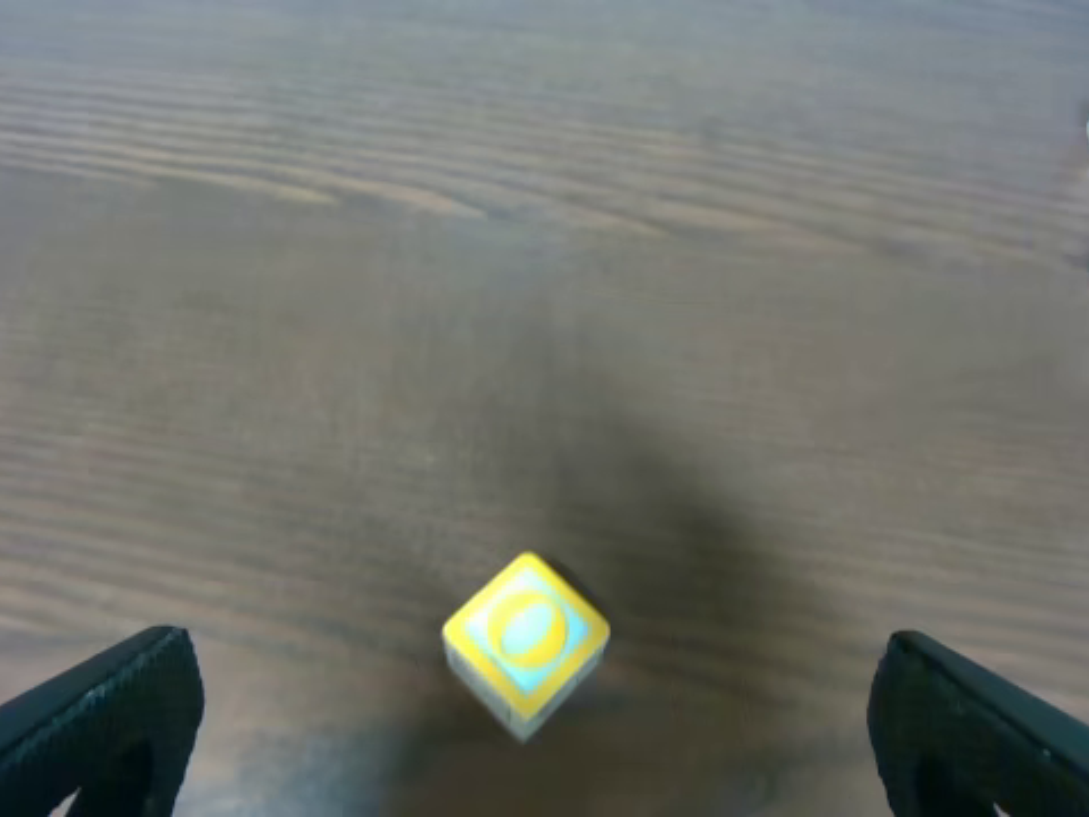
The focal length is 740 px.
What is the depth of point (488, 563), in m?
0.217
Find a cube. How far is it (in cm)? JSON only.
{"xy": [527, 636], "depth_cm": 17.4}
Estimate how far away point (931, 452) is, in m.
0.246
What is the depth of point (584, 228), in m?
0.299
